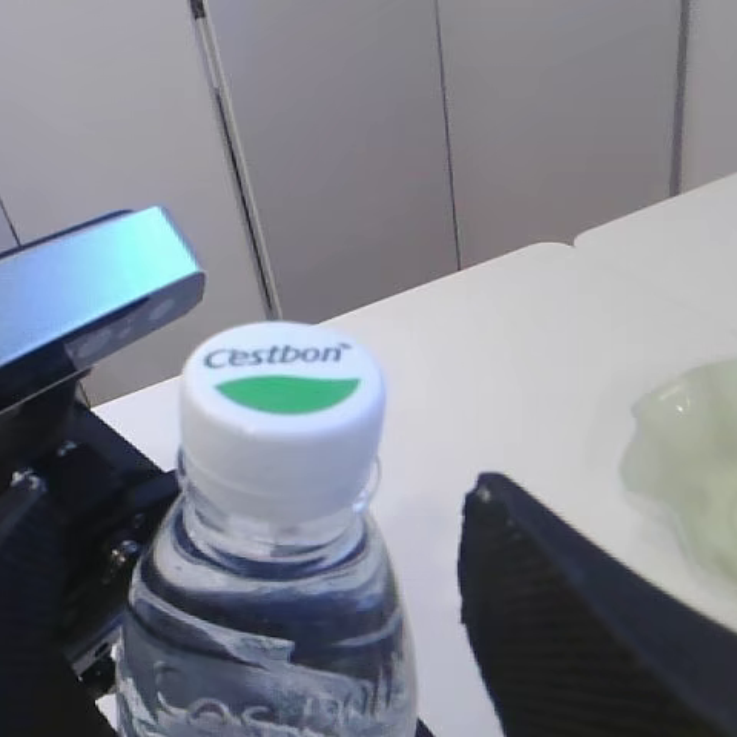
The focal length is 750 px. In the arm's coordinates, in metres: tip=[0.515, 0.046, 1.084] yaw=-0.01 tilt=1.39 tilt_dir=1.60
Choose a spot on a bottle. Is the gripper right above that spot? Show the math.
Bottle: at (266, 628)
Spot straight below the gripper: (267, 541)
Gap right in the image ≈ -0.002 m
Gap up in the image ≈ -0.009 m
Image right, in the arm's axes = (cos(yaw), sin(yaw)) = (cos(-0.01), sin(-0.01)) = (1.000, -0.010)
Image up, in the arm's axes = (-sin(yaw), cos(yaw)) = (0.010, 1.000)
Move = gap right * image right + gap up * image up = -0.002 * (1.000, -0.010) + (-0.009) * (0.010, 1.000) = (-0.002, -0.009) m
Target = tip + move = (0.515, 0.046) + (-0.002, -0.009) = (0.513, 0.037) m
Distance to move = sqrt((-0.002)^2 + (-0.009)^2) = 0.009 m
Lined up (within 0.02 m)? 0.009 < 0.02, so yes
